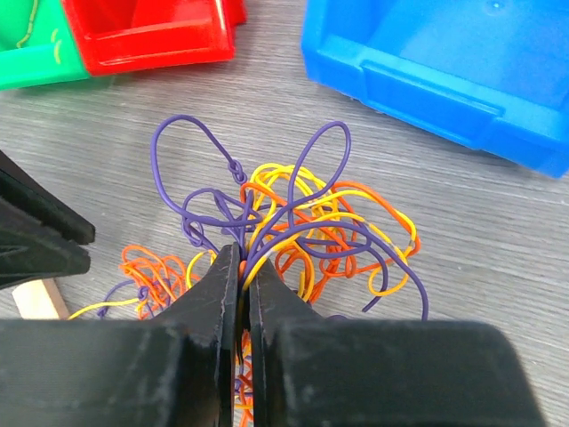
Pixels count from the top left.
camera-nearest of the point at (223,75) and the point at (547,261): point at (547,261)
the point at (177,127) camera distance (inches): 11.5
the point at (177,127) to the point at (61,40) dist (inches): 4.3
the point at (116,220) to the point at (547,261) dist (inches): 10.7
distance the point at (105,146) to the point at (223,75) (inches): 4.4
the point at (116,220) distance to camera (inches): 10.9
